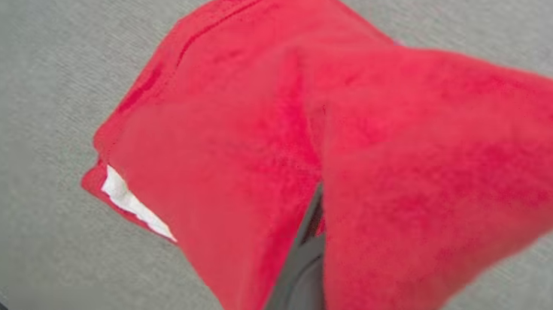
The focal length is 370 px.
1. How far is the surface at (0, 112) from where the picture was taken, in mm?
273
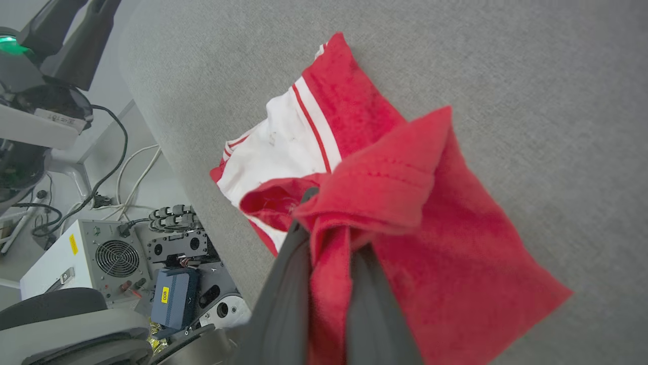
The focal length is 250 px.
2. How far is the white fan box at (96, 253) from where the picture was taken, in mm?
567
